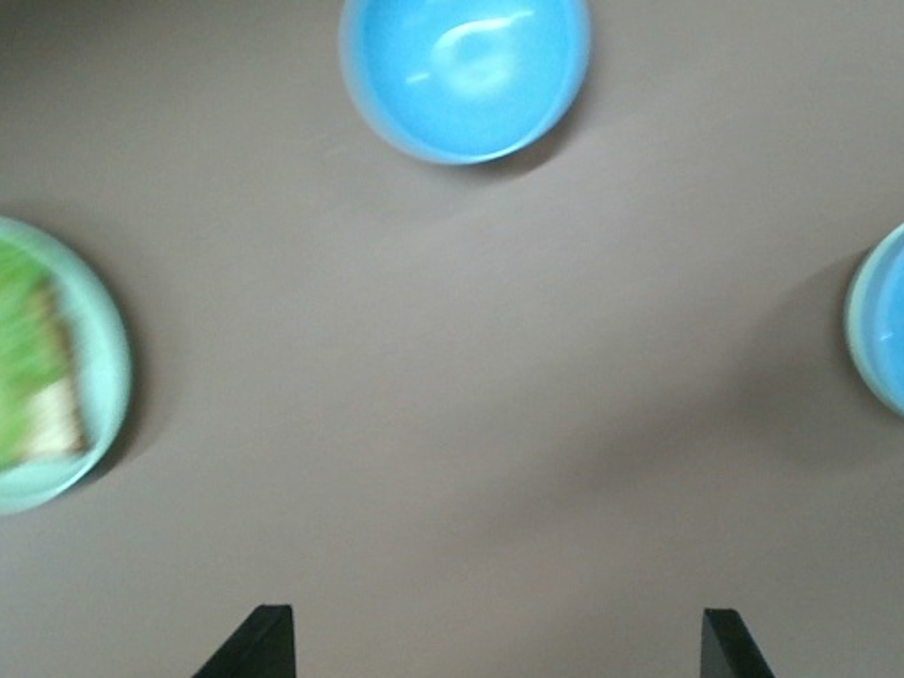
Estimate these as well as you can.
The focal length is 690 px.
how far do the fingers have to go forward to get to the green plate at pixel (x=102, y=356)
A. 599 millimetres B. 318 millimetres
B.
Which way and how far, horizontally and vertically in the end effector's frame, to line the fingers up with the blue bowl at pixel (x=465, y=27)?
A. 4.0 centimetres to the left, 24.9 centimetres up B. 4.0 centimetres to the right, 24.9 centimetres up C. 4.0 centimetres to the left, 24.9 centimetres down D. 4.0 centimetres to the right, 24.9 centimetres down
A.
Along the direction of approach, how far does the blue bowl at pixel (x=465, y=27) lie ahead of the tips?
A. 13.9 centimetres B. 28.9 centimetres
B.
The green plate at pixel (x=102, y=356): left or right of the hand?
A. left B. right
A.
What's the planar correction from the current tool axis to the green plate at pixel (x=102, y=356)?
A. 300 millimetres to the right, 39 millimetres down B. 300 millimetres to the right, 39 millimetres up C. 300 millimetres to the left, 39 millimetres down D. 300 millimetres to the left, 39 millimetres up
D.
